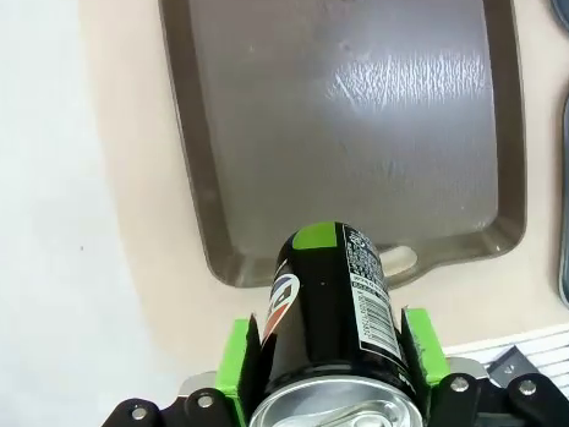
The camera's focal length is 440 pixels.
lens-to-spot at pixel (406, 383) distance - 104 mm
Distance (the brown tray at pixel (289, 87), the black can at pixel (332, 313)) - 268 mm
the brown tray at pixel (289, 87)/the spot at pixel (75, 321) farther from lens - The spot at pixel (75, 321)
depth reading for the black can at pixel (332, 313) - 124 mm
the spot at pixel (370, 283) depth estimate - 143 mm
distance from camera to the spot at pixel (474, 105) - 347 mm
